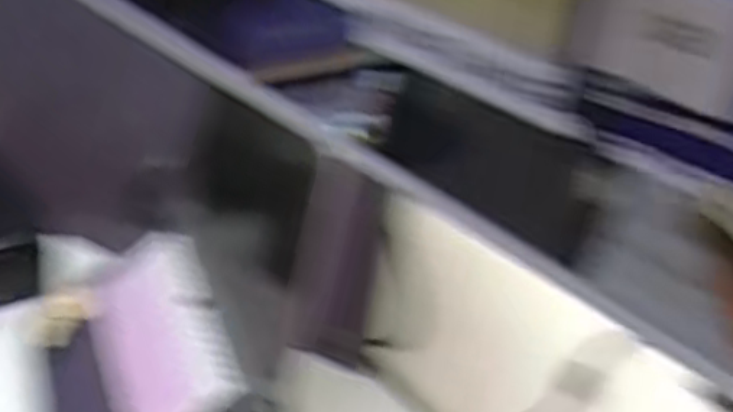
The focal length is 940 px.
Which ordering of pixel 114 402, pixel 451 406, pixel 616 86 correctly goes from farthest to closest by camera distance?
1. pixel 451 406
2. pixel 114 402
3. pixel 616 86

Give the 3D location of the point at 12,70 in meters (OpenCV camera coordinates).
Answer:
(-0.449, -0.172, 1.188)

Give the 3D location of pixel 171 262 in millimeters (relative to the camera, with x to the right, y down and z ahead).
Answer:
(-196, 57, 941)

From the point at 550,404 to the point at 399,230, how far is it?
0.705ft

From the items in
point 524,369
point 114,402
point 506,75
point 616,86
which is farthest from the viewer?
point 524,369

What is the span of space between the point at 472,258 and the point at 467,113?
0.42 m

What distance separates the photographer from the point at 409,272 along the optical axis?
0.96 m

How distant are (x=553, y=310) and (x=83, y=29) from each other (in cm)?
64.0

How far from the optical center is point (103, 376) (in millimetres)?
882

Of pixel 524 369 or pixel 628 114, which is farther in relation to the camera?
pixel 524 369

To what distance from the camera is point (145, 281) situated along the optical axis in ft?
3.08

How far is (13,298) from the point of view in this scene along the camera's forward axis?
1.02 metres

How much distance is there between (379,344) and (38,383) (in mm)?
368

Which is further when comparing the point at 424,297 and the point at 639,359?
the point at 424,297

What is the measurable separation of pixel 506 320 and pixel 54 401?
0.45 m

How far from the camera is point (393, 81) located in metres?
0.55

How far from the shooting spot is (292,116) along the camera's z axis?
22.57 inches

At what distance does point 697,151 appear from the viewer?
1.091ft

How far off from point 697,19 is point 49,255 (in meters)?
0.96

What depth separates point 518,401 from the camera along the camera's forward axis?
1.02 meters

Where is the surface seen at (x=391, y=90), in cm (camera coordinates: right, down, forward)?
(1.4, -6.8, 55.8)

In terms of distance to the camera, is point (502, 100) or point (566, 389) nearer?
point (502, 100)

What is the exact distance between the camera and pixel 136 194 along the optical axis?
108.3cm
